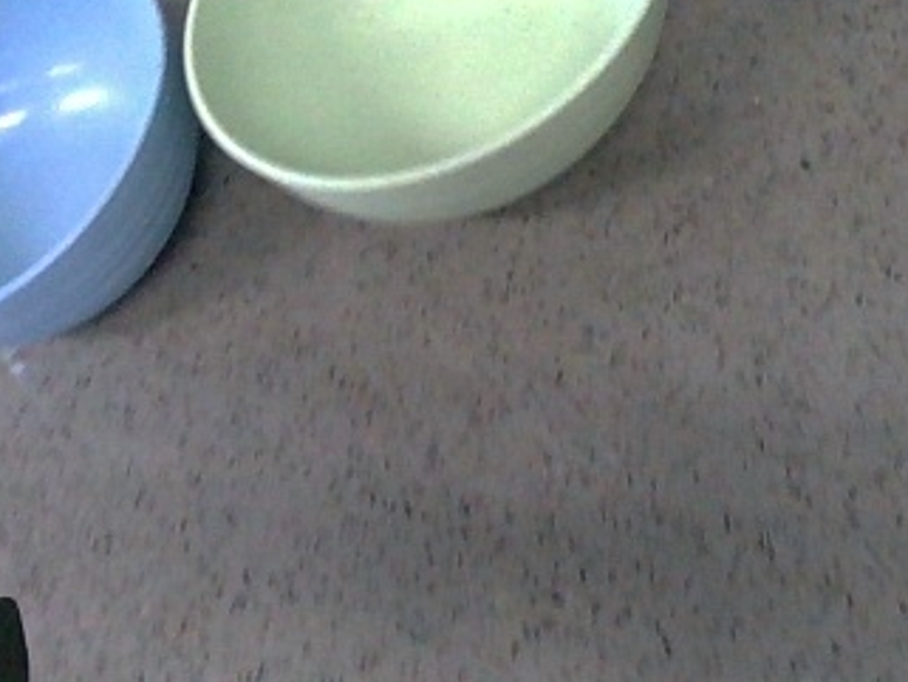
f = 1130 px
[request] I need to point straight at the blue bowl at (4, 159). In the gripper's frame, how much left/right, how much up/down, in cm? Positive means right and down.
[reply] -13.6, 5.9
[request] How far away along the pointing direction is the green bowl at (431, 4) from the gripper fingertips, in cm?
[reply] 28.2
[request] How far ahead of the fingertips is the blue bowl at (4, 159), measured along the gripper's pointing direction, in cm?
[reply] 29.7
